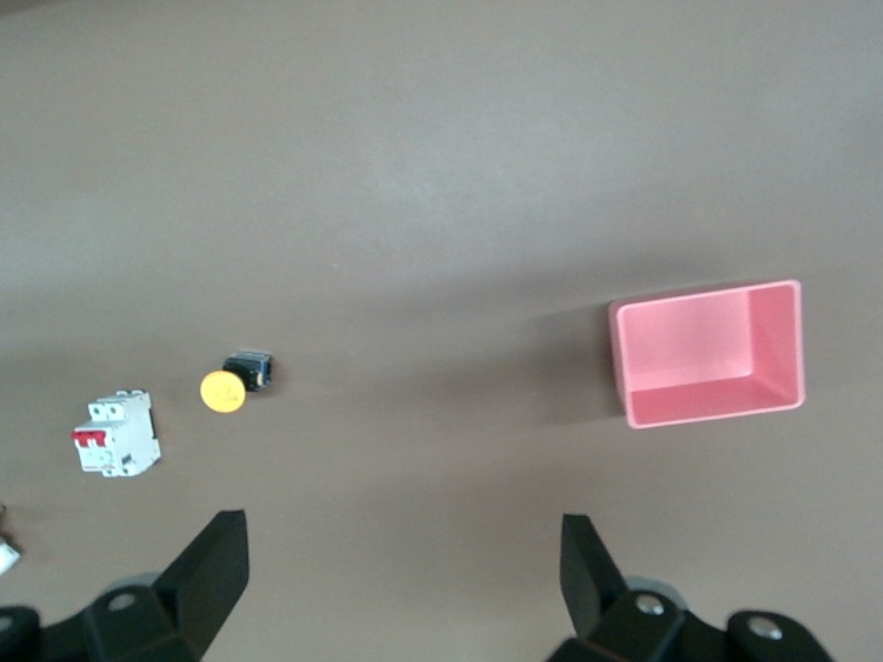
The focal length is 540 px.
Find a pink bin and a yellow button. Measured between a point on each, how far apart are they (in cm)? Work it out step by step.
Pink bin: at (704, 355), depth ≈ 50.7 cm
Yellow button: at (222, 389), depth ≈ 46.9 cm
Difference across the image ≈ 44.4 cm
Depth difference = 50.7 − 46.9 = 3.8 cm
Distance = √(difference across the image² + depth difference²) = √(44.4² + 3.8²) = 44.6 cm
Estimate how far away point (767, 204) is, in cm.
47.8
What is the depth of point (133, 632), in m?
0.098
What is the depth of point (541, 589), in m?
0.574
